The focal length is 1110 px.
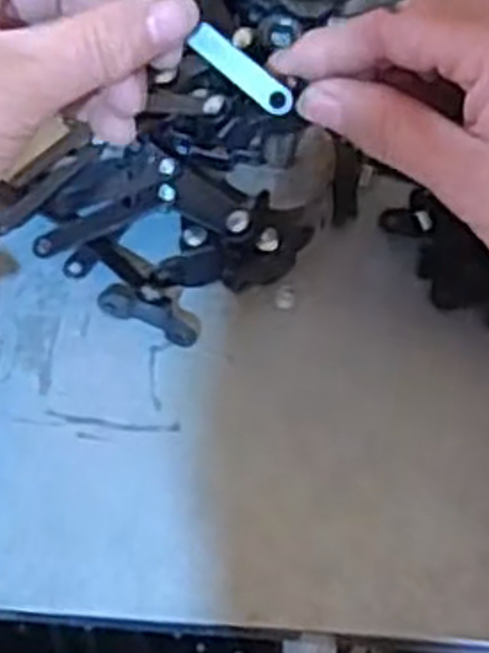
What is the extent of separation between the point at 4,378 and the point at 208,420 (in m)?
0.068

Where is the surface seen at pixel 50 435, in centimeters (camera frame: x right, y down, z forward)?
(-6.2, 3.4, 35.6)

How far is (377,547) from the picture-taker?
0.351m

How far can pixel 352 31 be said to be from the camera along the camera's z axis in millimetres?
324

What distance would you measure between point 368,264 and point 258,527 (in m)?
0.099

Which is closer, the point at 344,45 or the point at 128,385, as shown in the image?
the point at 344,45

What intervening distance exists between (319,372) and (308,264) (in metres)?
0.040

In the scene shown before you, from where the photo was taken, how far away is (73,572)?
1.123 feet

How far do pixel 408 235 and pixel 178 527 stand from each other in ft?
0.418

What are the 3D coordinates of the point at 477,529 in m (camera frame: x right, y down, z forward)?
(0.073, 0.063, 0.355)

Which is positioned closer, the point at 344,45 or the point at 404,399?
the point at 344,45

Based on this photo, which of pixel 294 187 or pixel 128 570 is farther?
pixel 294 187

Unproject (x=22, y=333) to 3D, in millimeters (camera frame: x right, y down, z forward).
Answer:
(-73, 2, 366)

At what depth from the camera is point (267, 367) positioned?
1.203ft

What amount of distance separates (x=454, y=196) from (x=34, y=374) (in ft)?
0.478

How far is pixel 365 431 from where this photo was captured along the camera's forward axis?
365 millimetres

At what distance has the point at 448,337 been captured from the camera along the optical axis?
0.377m

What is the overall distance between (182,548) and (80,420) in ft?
0.171

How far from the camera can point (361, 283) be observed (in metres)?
0.383

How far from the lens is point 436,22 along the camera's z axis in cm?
31.2

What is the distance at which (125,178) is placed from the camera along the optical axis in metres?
0.378
